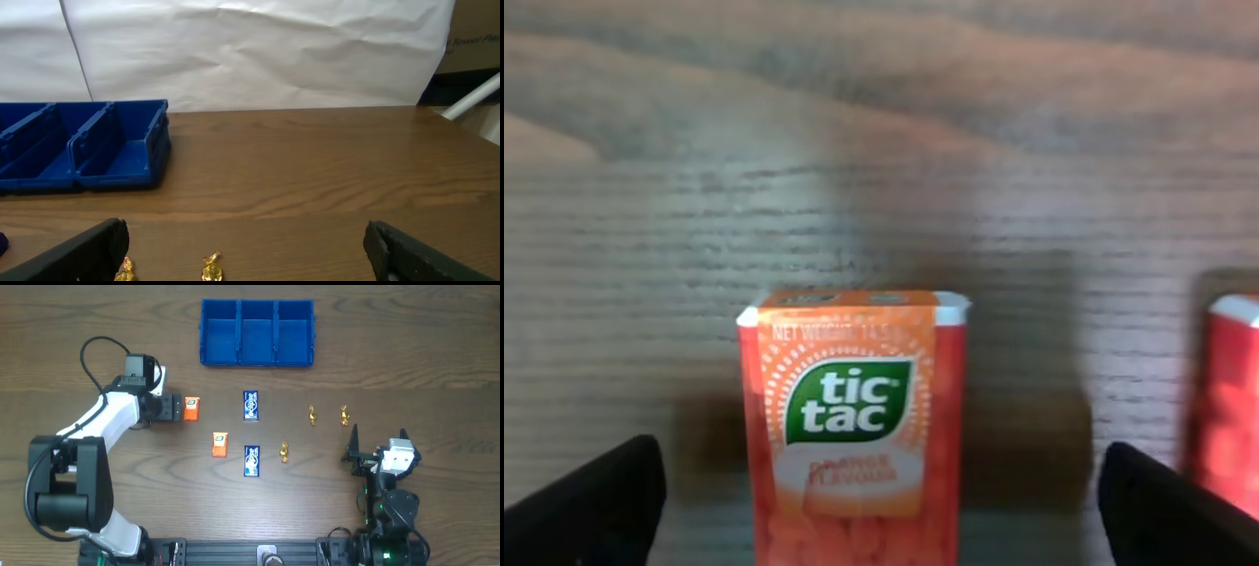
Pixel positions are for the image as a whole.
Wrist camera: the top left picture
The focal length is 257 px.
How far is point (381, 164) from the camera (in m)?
0.43
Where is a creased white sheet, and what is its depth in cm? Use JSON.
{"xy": [258, 54], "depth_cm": 55.4}
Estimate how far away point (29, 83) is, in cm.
53.4
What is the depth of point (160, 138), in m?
0.40
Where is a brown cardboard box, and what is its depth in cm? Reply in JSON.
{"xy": [472, 35], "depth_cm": 59.7}
